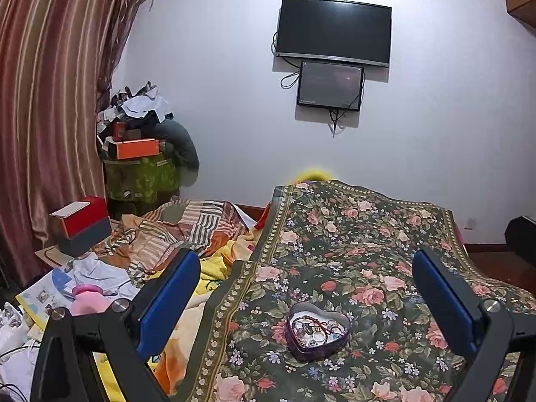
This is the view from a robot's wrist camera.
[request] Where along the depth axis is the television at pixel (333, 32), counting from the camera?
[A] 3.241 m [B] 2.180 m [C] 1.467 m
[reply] C
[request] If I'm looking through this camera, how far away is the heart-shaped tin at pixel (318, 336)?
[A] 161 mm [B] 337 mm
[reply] B
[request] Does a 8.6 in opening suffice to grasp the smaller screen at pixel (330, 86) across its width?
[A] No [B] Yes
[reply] A
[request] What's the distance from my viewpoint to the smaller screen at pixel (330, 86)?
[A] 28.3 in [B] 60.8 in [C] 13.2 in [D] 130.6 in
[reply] B
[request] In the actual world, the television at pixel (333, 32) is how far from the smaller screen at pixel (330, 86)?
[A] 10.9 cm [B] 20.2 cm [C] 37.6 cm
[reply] C
